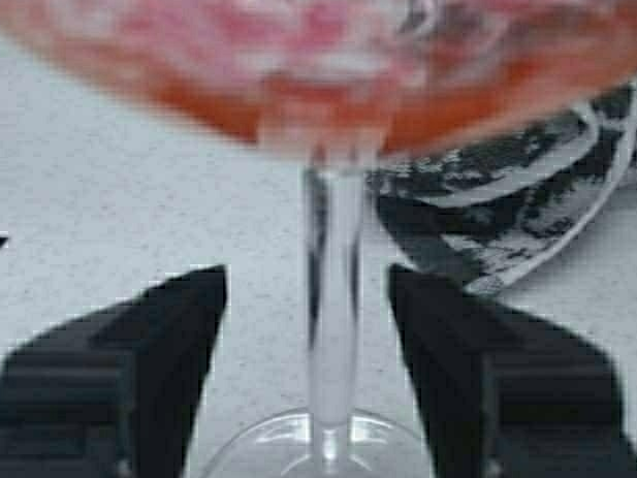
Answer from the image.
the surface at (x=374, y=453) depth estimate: 16.4cm.
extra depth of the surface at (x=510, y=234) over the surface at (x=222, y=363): 4.4cm.
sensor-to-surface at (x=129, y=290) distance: 21.7cm.
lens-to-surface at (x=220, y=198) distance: 25.3cm.
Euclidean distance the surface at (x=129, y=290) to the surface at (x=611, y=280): 15.1cm.
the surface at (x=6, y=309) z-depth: 20.9cm.
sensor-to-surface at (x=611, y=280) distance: 21.0cm.
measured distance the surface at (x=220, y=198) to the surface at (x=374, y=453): 12.2cm.
